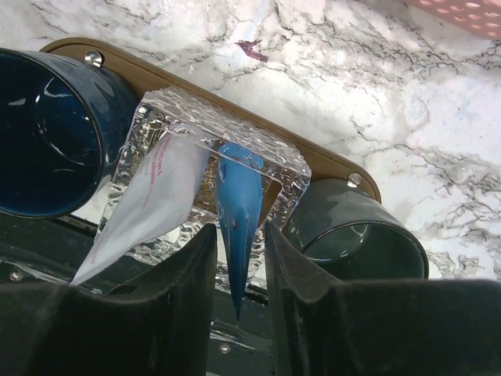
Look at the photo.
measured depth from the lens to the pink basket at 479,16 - 0.201 meters.
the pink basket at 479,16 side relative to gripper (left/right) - Right.
